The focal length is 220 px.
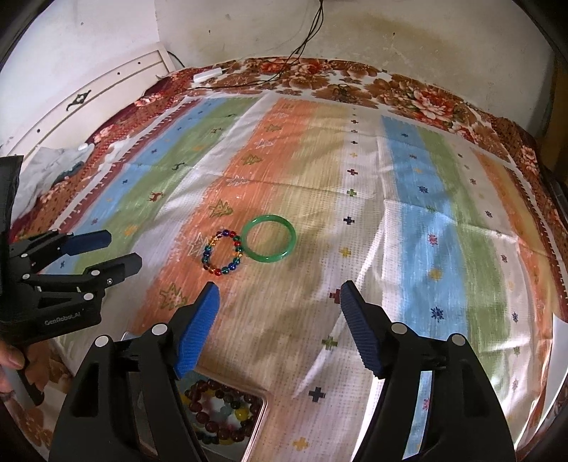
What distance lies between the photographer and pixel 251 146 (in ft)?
1.410

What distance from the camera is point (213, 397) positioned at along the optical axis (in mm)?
161

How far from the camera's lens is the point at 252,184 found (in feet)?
1.164

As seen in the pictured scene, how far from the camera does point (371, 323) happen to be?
0.260 ft

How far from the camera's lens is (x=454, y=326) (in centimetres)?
19.8

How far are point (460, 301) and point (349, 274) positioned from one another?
17.4 centimetres

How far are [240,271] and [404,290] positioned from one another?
207 mm

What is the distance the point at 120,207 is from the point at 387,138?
24.04 inches

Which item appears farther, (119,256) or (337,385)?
(119,256)

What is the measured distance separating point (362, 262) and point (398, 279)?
0.054 meters

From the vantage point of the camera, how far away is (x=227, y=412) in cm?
15.4

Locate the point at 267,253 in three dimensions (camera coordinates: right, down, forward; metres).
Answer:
(-0.020, 0.026, 0.278)

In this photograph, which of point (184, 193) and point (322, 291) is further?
point (184, 193)

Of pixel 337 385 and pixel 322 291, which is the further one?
pixel 322 291

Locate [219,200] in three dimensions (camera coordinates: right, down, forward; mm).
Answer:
(-101, -52, 337)

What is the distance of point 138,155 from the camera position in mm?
448

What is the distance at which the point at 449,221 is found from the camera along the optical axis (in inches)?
11.61
